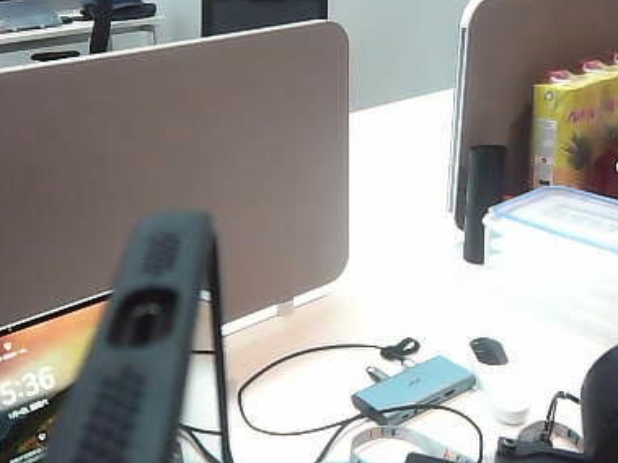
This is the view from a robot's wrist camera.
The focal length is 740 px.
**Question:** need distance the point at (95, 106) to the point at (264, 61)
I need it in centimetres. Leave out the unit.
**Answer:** 19.7

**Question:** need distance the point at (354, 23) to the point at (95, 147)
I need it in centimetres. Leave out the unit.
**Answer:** 268.6

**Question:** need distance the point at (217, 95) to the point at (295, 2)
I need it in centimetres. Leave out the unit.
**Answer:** 184.8

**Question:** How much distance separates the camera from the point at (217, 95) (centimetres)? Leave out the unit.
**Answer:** 76.9

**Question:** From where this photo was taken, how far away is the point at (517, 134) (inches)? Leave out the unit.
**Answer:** 43.1

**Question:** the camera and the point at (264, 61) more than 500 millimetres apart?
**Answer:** Yes.

